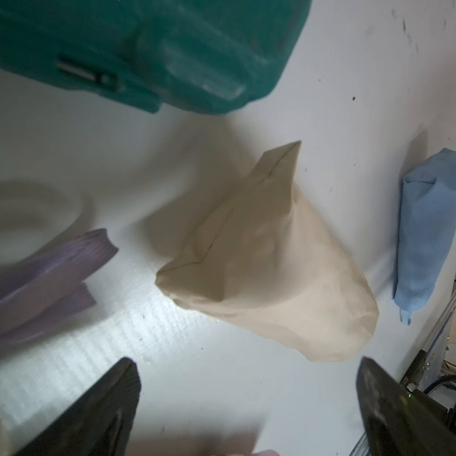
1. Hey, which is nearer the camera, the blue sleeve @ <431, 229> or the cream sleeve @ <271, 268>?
Pretty sure it's the cream sleeve.
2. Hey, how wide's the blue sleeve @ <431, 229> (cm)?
6.1 centimeters or so.
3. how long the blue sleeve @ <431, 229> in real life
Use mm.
Roughly 177 millimeters.
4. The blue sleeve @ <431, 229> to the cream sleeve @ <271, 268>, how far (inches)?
Approximately 9.0 inches.
